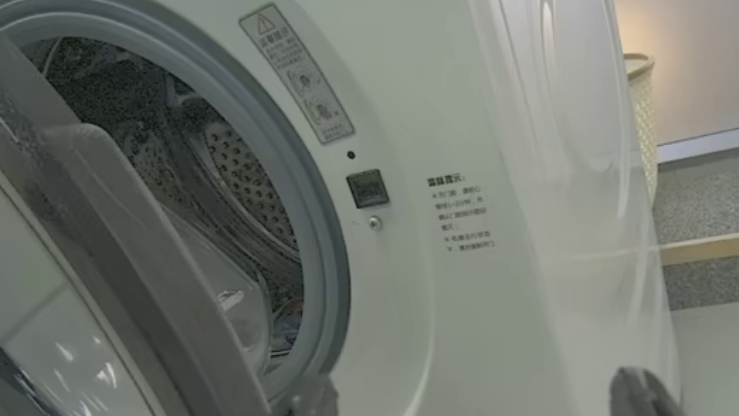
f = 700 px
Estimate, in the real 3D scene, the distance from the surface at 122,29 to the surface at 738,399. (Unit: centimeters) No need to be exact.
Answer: approx. 83 centimeters
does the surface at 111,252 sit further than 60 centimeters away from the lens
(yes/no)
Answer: no
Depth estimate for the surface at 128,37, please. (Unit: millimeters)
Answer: approx. 468 millimeters
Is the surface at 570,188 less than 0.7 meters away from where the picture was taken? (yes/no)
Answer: yes
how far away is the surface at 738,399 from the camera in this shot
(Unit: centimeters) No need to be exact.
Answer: approx. 85 centimeters
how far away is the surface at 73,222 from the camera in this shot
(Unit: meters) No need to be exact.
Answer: approx. 0.27 meters
